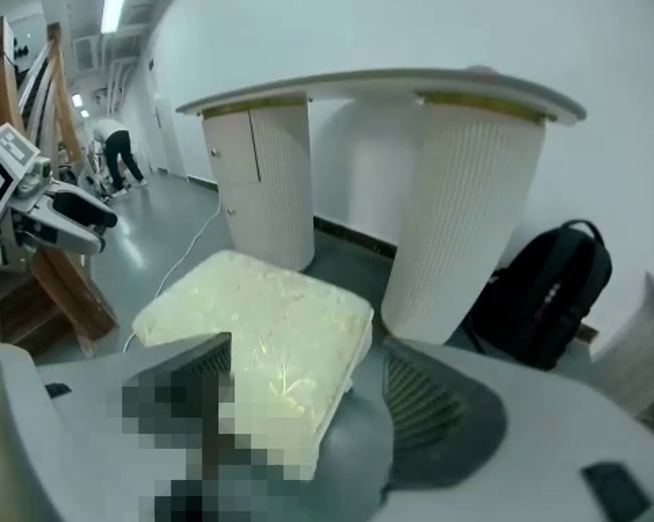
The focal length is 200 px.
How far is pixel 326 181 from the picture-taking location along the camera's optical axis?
93.1 centimetres

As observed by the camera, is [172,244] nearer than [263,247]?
No

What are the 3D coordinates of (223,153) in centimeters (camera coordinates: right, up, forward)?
(-28.7, 30.0, 48.3)

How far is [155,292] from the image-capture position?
0.77 meters

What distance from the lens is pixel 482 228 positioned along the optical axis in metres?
0.31

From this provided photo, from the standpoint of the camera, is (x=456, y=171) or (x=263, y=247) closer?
(x=456, y=171)

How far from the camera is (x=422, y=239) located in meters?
0.41

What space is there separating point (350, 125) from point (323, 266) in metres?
0.59

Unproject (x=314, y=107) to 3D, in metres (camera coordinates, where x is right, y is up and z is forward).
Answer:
(-0.041, 0.639, 0.723)

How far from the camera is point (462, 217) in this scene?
31.9cm

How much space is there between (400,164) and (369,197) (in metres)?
0.20

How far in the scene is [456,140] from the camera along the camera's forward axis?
0.843 ft

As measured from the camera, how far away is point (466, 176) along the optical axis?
0.909ft

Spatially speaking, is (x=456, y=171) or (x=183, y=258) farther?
(x=183, y=258)

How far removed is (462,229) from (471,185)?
8.3 cm

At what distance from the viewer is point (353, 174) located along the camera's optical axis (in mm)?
830

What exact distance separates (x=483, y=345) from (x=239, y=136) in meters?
0.99
